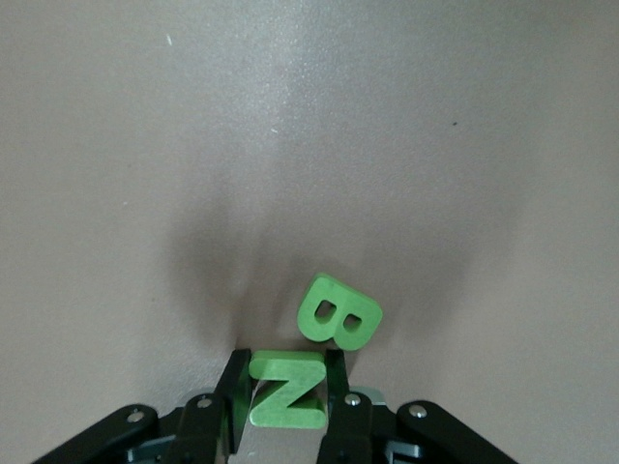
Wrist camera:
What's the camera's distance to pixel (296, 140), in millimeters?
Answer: 149 mm
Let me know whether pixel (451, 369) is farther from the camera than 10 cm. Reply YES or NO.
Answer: YES
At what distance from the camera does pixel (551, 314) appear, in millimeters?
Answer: 160 mm
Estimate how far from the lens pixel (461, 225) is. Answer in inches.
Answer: 6.1 in
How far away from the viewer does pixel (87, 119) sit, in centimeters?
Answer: 14.6 cm
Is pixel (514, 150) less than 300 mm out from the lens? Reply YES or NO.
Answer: YES
